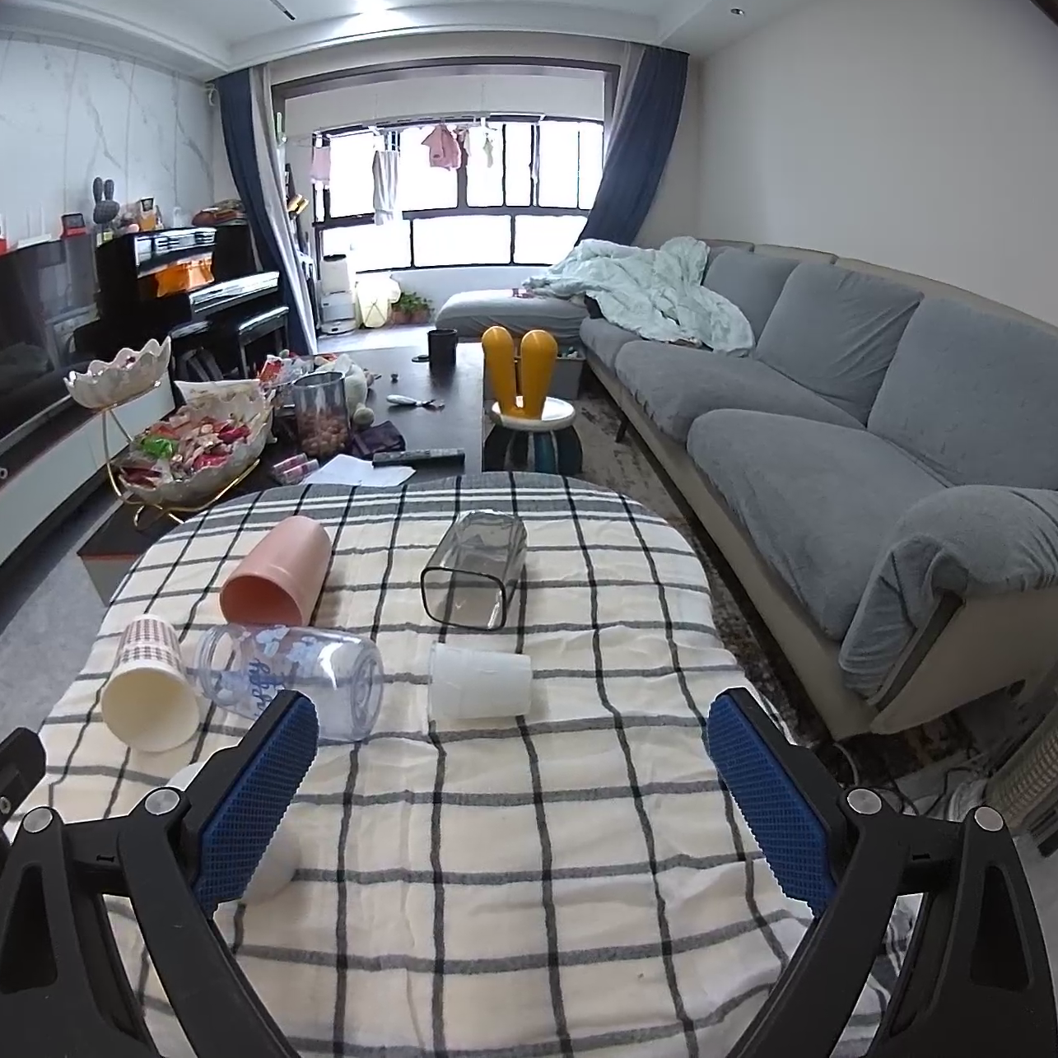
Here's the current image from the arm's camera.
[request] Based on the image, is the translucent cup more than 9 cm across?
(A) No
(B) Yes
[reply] (A)
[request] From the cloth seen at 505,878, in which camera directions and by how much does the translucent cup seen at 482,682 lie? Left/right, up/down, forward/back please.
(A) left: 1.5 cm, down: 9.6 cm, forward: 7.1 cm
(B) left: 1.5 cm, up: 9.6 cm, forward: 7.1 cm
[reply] (B)
